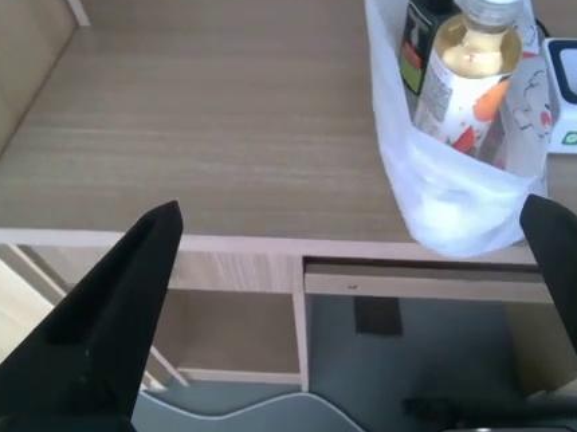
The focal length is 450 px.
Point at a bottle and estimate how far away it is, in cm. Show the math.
Location: (474, 58)
Opposite edges: (433, 44), (509, 75)
Span in the image = √((509 − 433)² + (75 − 44)²) = 82 px
True span ≈ 6.5 cm
Distance from the camera = focal length × true span / span in the image = 450 × 6.5 / 82 = 35.7 cm
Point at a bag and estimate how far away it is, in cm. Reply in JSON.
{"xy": [462, 195], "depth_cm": 32.4}
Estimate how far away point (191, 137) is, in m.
0.479
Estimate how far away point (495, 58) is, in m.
0.339
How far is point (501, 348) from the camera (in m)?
1.080
